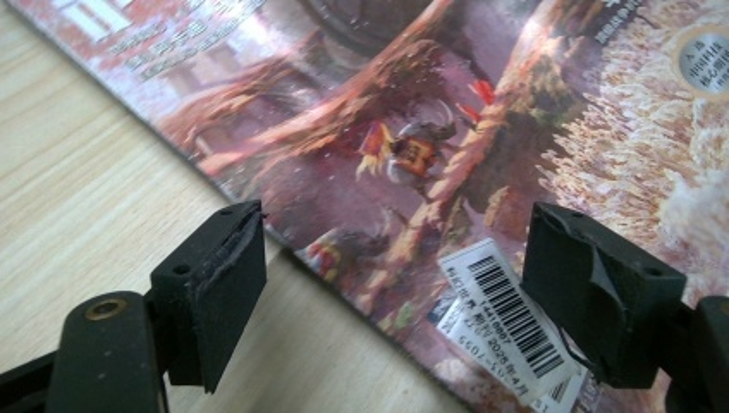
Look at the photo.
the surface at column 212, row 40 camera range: 0.139 m
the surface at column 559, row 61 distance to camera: 0.154 m
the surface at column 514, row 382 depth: 0.095 m
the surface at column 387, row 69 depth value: 0.140 m
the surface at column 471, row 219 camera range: 0.114 m
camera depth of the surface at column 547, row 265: 0.084 m
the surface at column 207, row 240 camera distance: 0.070 m
